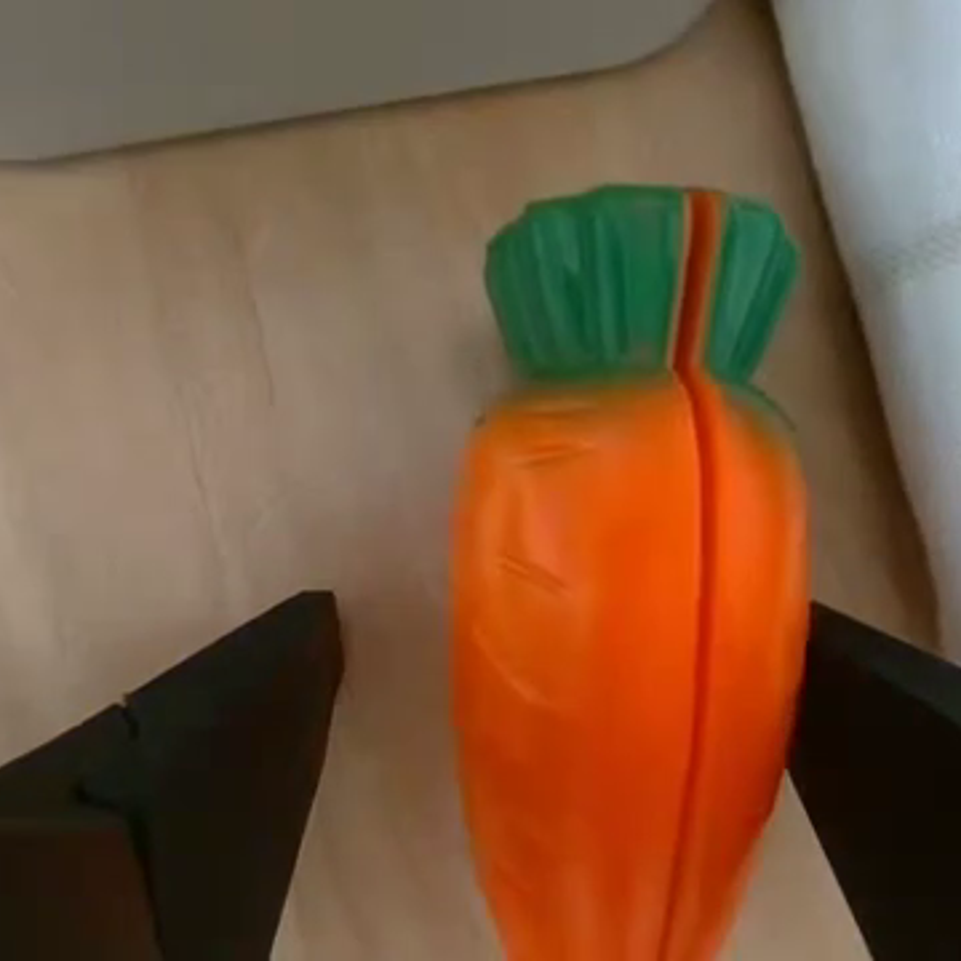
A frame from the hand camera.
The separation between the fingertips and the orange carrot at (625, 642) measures 1.5 inches.
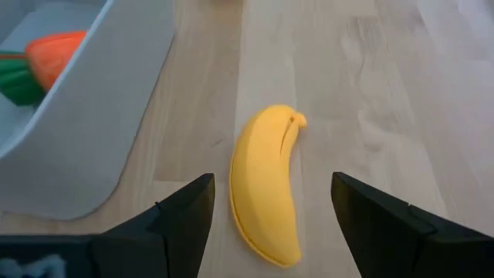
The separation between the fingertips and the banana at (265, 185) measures 0.7 inches.
